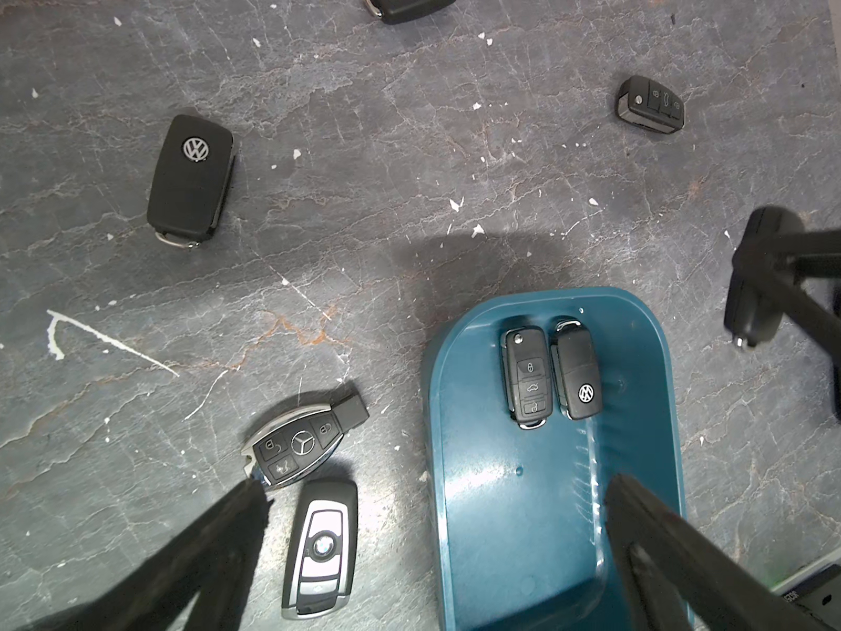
### Scanning the gripper left-to-right across the camera view, does it line up with the black key fob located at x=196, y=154 after or before crossing where it is now?
(A) before (B) after
(A) before

### Would a person facing the camera need to reach to their right to get the black key fob?
(A) no (B) yes
(B) yes

### Is the car key located at x=322, y=540 inside a full-height crop that spans from the image's right edge to the gripper?
(A) yes (B) no
(B) no

